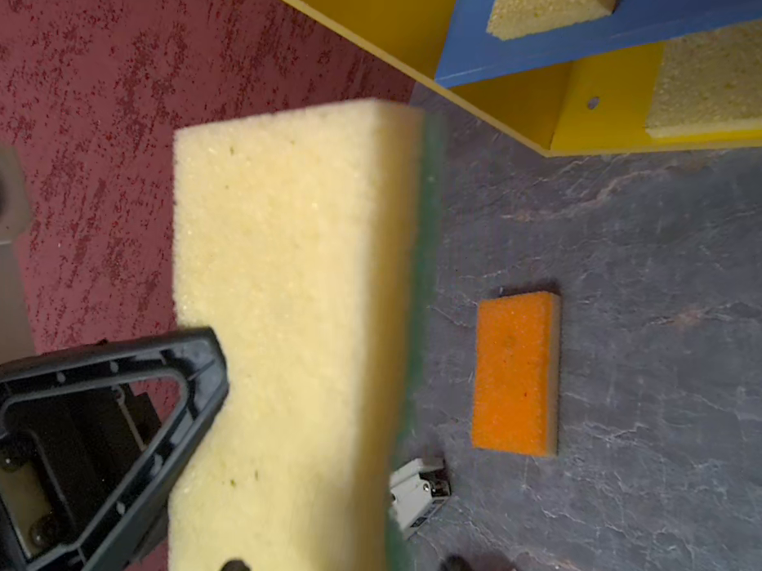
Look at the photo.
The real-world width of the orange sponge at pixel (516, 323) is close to sixty-five millimetres.
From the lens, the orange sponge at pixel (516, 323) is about four hundred forty-two millimetres away.
